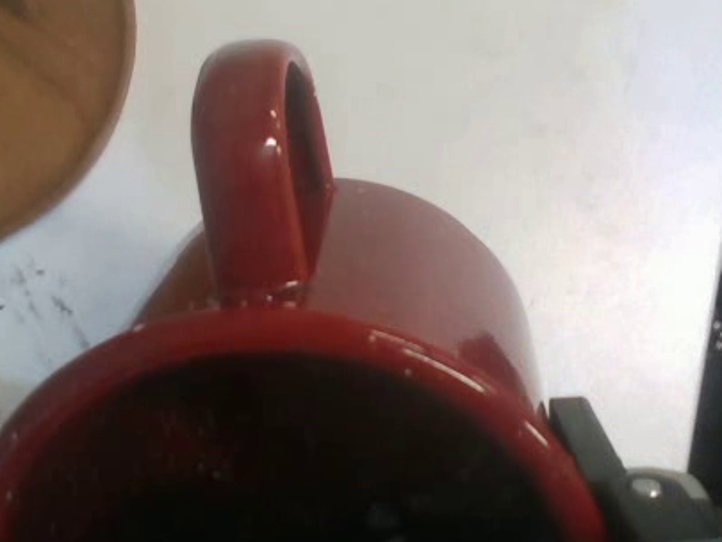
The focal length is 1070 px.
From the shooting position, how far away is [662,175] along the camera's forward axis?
1.178 ft

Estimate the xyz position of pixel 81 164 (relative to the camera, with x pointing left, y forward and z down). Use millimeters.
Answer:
(85, 330, -32)

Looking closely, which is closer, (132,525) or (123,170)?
(132,525)

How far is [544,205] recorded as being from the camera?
35.5 centimetres

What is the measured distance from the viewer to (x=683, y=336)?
0.355 m

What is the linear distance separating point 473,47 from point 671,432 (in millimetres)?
142

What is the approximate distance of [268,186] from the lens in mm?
137

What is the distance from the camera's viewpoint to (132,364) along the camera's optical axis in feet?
0.435

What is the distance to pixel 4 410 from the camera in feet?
1.102

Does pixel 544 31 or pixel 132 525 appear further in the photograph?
pixel 544 31

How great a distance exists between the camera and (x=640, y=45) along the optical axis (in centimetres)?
36.3

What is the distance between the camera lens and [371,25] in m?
0.355

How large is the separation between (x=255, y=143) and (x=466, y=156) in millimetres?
224

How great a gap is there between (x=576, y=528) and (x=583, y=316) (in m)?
0.223

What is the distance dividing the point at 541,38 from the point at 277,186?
243 mm

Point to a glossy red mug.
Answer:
(368, 302)

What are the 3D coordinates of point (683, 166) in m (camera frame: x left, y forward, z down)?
(-0.107, 0.360, -0.035)
